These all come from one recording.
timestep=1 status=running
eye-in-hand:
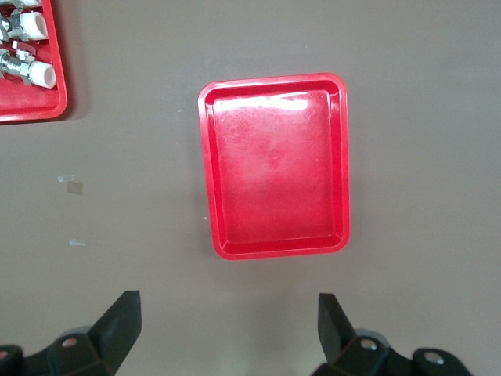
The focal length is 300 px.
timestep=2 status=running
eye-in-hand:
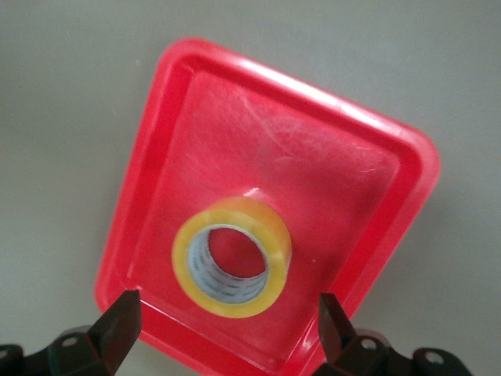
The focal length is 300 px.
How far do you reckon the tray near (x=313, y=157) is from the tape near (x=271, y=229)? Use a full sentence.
Between the tray near (x=313, y=157) and the tape near (x=271, y=229), the distance is 3 inches.

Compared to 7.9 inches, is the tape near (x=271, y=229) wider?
No.

